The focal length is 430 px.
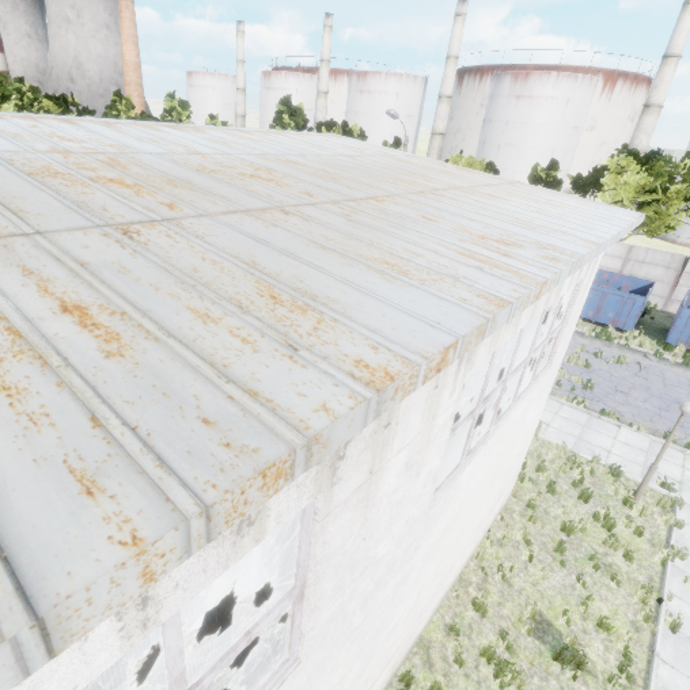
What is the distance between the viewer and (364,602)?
4.89m

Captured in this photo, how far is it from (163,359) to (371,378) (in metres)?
1.03

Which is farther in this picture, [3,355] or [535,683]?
[535,683]

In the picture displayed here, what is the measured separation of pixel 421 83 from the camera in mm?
70569

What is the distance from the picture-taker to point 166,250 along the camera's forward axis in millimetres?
3162

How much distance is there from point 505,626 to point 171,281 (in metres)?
10.5

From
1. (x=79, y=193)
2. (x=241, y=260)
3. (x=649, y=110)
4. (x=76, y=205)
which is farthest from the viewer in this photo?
(x=649, y=110)

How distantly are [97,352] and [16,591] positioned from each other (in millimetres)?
1128

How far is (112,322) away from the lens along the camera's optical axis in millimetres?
2206

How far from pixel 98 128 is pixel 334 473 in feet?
24.4

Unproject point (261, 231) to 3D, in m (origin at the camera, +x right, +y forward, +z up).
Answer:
(-0.78, 3.96, 1.05)

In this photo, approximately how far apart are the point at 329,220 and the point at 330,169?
3436 mm

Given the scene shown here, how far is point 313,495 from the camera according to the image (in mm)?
2917

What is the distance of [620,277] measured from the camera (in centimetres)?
2894

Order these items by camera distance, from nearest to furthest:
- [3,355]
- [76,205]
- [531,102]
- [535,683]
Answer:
[3,355], [76,205], [535,683], [531,102]

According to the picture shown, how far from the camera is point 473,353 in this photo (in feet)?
15.5

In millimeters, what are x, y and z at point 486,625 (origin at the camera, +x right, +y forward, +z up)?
(2999, 9606, -5995)

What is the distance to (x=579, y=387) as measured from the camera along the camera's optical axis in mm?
19603

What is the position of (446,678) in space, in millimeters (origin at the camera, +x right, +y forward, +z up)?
(1907, 8556, -6385)

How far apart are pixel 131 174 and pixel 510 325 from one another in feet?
16.0

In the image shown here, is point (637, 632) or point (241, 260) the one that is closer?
point (241, 260)

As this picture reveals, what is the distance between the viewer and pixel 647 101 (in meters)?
52.0

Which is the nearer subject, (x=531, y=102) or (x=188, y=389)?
(x=188, y=389)
